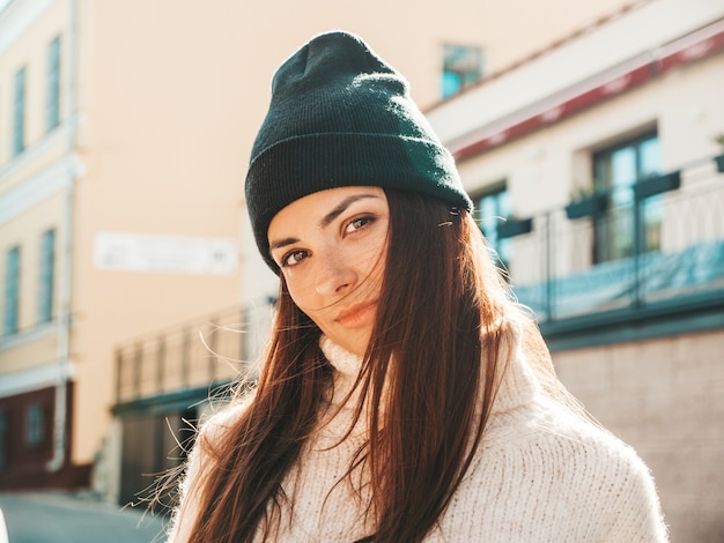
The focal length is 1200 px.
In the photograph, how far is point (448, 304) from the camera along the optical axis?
6.67ft

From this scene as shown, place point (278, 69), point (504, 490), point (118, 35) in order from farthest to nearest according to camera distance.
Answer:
1. point (118, 35)
2. point (278, 69)
3. point (504, 490)

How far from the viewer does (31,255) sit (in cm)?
2241

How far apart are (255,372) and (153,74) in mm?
18804

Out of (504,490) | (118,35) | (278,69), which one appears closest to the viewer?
(504,490)

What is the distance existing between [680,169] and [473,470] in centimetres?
781

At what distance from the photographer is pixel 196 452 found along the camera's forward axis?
2457 millimetres

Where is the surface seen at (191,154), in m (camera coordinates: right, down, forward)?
(-3.01, -2.07, 21.11)

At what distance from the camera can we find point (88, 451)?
20.1 metres

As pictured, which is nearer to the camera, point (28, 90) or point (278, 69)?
point (278, 69)

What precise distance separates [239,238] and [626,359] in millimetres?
12644

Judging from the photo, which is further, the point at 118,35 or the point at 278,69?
the point at 118,35

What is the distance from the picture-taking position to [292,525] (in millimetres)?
2156

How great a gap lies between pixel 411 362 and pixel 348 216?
27 centimetres

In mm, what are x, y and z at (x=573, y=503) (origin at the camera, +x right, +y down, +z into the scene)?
(330, 362, 1871)

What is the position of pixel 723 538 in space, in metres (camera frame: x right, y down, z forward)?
(2.41, 1.79, 7.99)

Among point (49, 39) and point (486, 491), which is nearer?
point (486, 491)

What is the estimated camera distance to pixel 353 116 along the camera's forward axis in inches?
83.7

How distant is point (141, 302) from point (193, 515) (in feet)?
61.4

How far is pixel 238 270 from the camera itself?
21.4 meters

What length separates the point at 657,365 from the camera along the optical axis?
899cm

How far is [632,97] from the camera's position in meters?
12.0

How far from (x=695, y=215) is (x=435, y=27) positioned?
1238cm
